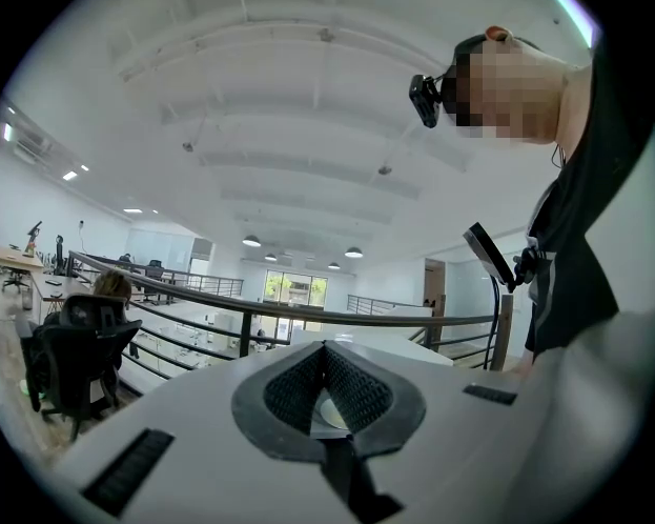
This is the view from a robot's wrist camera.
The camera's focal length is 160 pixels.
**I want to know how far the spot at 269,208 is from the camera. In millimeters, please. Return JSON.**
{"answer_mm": 5015}

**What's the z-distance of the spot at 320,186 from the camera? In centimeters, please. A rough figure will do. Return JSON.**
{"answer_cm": 401}

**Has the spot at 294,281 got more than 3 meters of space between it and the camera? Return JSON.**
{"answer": true}

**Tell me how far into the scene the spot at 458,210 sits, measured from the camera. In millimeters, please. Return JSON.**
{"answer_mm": 2551}

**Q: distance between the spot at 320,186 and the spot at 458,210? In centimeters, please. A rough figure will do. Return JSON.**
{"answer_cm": 329}

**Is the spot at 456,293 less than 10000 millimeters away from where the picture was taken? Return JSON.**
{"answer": true}

